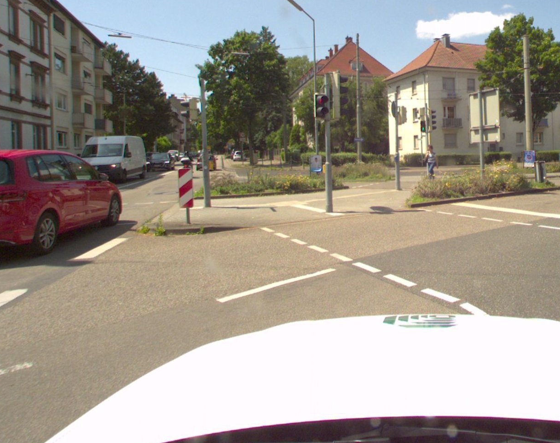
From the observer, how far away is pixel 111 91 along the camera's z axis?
5602cm

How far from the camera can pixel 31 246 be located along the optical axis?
7.53m

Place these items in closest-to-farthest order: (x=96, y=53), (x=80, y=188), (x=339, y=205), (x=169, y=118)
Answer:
1. (x=80, y=188)
2. (x=339, y=205)
3. (x=96, y=53)
4. (x=169, y=118)

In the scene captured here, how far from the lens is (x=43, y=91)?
3437 centimetres

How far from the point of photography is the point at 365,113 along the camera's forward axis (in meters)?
38.3

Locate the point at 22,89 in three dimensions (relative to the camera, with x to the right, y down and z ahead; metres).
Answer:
(-14.45, -7.97, 30.99)

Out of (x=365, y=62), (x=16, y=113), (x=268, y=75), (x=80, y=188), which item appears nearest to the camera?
(x=80, y=188)

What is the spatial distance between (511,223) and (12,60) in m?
30.0

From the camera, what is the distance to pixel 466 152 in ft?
141

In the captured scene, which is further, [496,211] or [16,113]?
[16,113]

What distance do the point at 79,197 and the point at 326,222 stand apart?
429 centimetres

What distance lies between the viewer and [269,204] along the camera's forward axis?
12.9 meters

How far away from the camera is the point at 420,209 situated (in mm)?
10518

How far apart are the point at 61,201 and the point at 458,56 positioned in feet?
147

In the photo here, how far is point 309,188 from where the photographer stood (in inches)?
638

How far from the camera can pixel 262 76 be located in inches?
1744

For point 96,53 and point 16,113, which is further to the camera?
point 96,53

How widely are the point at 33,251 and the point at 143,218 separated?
12.5 ft

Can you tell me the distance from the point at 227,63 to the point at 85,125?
1226 centimetres

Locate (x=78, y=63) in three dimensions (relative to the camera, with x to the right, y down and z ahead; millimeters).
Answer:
(-15943, -13245, 41871)

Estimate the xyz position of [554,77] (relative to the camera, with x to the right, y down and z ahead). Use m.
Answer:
(20.34, -10.34, 28.25)

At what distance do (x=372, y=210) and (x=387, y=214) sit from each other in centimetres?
82

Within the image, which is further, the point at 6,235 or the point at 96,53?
the point at 96,53
